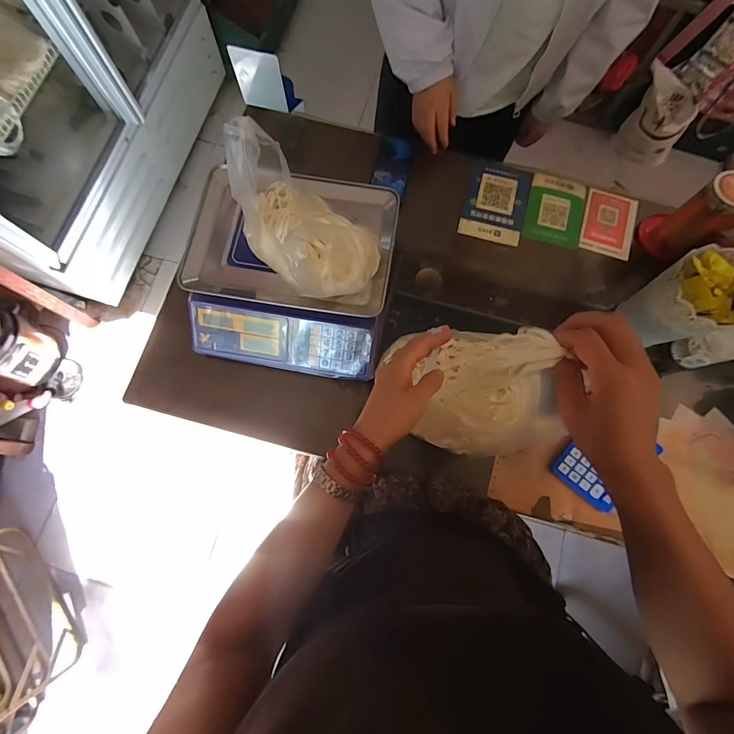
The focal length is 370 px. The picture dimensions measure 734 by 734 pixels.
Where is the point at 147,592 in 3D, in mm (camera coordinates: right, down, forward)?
(-863, 886, 1457)

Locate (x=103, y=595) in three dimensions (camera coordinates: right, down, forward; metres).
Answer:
(-0.959, 0.829, 1.350)

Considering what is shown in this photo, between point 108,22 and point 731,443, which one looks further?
point 108,22

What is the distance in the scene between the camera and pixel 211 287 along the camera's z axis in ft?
2.02

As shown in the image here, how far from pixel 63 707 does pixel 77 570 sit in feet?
1.36

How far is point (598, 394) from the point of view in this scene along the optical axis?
0.28m

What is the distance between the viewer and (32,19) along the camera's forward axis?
3.232 feet

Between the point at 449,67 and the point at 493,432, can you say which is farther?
the point at 449,67

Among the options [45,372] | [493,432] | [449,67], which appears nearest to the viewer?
[493,432]

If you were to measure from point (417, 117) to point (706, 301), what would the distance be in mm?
603

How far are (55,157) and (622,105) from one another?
220.1 centimetres

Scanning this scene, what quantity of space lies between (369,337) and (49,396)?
142.7 cm

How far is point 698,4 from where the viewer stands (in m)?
1.33

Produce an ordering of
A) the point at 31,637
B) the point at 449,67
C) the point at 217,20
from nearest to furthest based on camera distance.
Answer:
the point at 449,67
the point at 31,637
the point at 217,20

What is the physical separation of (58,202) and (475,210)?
48.66 inches

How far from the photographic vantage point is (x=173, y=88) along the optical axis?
1386 millimetres

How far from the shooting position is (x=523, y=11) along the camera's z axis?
61.2 cm

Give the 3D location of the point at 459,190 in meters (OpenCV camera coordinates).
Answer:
(0.198, -0.376, 0.792)

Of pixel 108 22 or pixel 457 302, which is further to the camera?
pixel 108 22

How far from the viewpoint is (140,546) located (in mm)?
1506

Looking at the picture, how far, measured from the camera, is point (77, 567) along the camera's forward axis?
4.415 ft

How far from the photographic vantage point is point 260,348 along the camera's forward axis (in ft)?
2.14

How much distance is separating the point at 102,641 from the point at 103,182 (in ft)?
5.17
